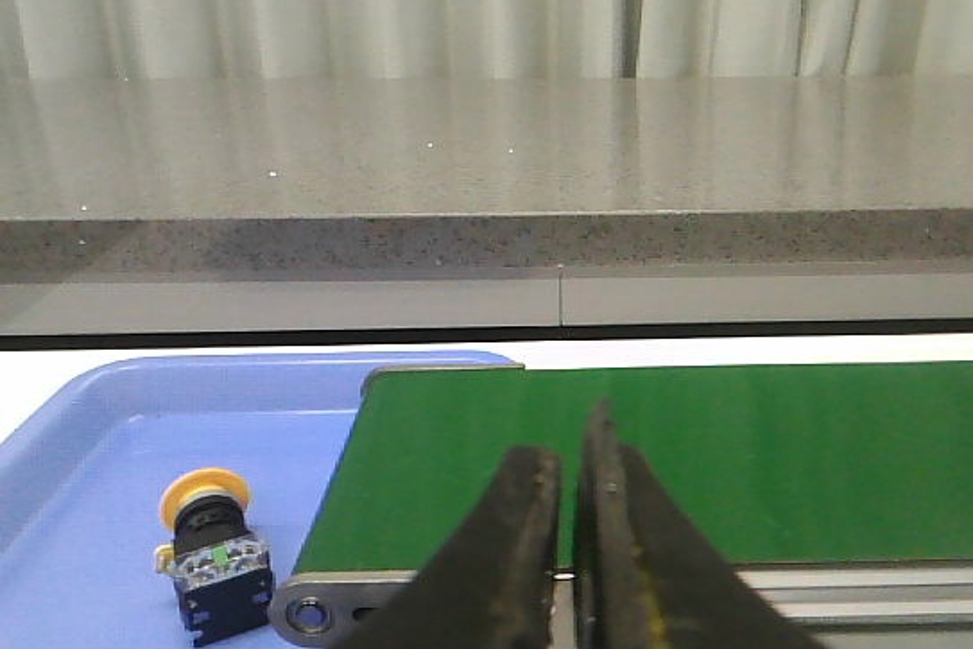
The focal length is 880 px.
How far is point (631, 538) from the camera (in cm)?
8.7
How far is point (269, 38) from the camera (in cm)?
102.4
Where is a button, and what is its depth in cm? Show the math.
Pixel: (210, 545)
Endpoints: (160, 571), (261, 538)
Size in pixels = √((261 − 160)² + (571 − 538)²) = 106 px
Physical size ≈ 4.2 cm
Depth = focal length × physical size / size in pixels = 880 × 4.2 / 106 = 34.9 cm
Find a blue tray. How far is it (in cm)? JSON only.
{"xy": [81, 501], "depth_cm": 44.7}
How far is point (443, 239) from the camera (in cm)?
59.3
